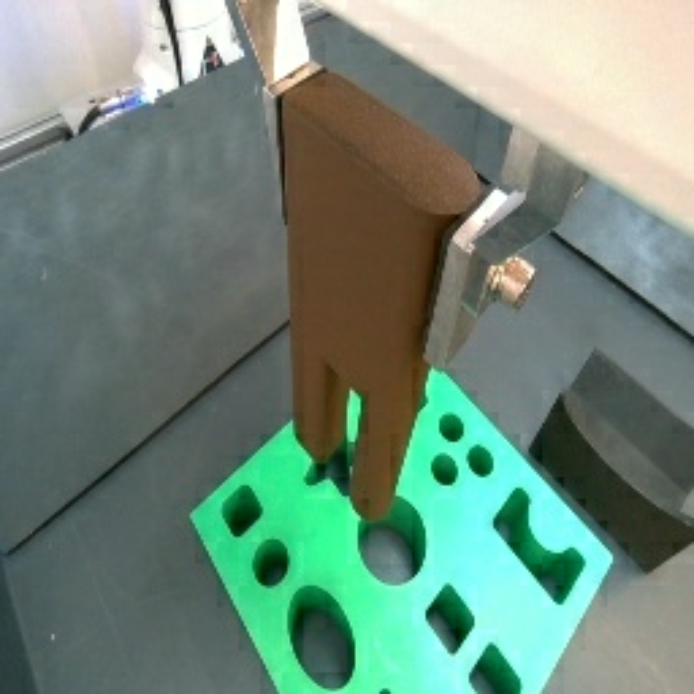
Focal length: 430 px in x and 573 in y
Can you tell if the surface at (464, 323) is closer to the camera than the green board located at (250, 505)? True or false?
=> true
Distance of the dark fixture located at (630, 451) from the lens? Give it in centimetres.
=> about 36.2 centimetres
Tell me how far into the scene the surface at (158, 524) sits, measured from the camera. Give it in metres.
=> about 0.385 metres
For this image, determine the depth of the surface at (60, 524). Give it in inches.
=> about 15.1 inches
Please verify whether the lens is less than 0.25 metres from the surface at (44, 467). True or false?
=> false
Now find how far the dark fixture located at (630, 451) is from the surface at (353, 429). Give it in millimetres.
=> about 238 millimetres
